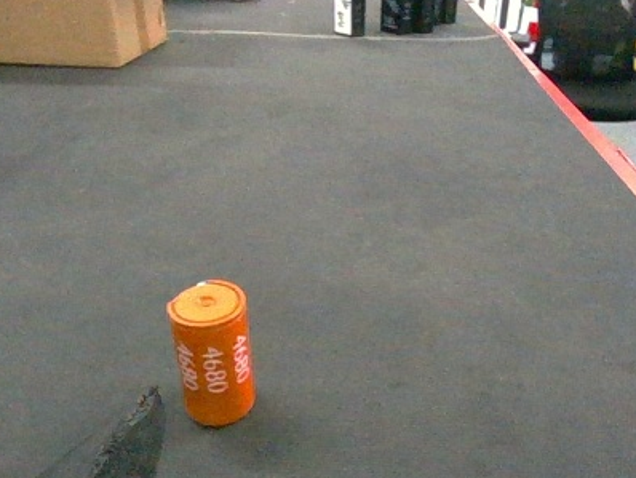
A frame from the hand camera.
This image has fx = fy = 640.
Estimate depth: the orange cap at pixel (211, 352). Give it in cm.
36.7 cm
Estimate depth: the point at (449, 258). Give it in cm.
59.4 cm
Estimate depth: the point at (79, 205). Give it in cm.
69.5 cm
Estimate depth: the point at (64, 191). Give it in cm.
72.6 cm
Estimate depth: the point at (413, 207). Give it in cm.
69.6 cm
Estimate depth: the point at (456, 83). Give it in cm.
114.1 cm
